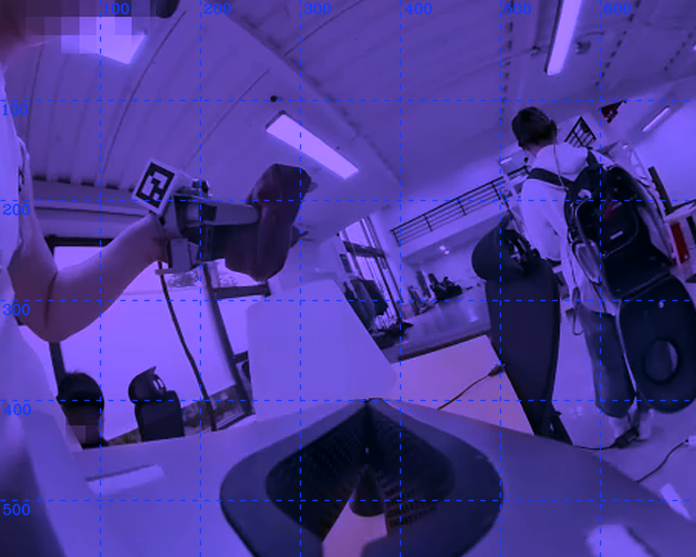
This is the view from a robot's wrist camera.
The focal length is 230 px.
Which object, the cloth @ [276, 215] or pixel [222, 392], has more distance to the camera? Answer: pixel [222, 392]
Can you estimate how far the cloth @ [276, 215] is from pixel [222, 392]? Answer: 9.1 feet
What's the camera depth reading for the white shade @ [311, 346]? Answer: 0.8 feet
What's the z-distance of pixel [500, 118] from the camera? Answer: 8.4 feet
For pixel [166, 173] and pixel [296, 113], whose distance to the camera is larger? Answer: pixel [296, 113]
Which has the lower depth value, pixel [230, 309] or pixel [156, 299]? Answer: pixel [156, 299]
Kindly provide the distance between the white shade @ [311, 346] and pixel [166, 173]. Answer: 1.0 feet
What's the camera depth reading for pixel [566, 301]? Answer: 6.8 feet
